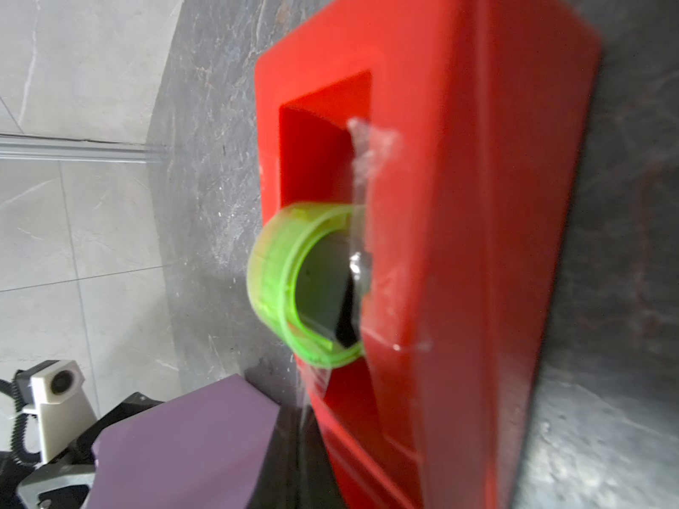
1. How far away does pixel (300, 411) sit from the point where this was shot? Round it.
The camera is 4 inches from pixel (300, 411).
2. In this image, is pixel (252, 67) over 20 inches away from the camera? Answer yes or no.
no
3. Identify the one closer to the camera: pixel (139, 194) or pixel (568, 86).
Pixel (568, 86) is closer.
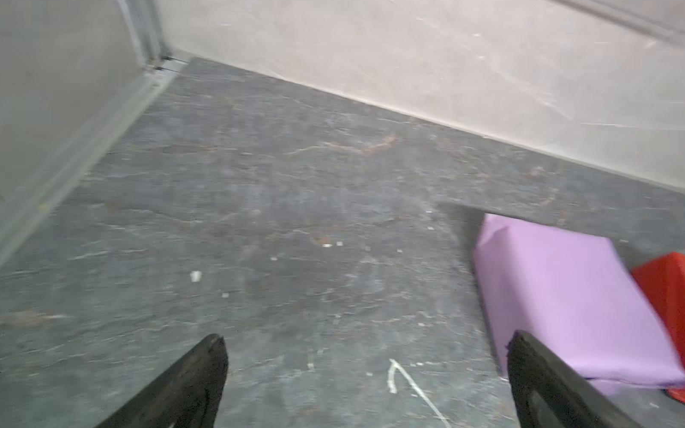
4. How far away does pixel (677, 26) sit from the point where this was shot? Round it.
The camera is 14 inches from pixel (677, 26).
5. In this image, is pixel (332, 328) over 30 inches away from the camera? Answer yes or no.
no
6. Identify the one closer to the camera: pixel (675, 299) or pixel (420, 78).
Pixel (675, 299) is closer.
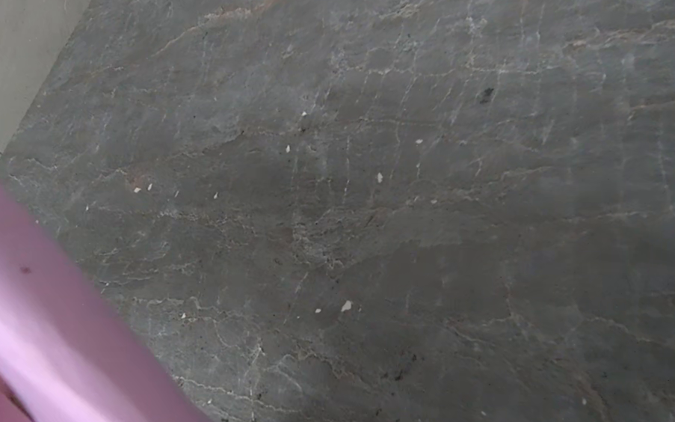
7. How far away does pixel (664, 280) sit from the point where this was shot? Round it.
The camera is 8 inches from pixel (664, 280).
8. In this image, is pixel (661, 116) over 16 inches away from the camera? Answer yes or no.
no
9. Identify the one closer to the camera: pixel (558, 224) or pixel (522, 7).
Pixel (558, 224) is closer.
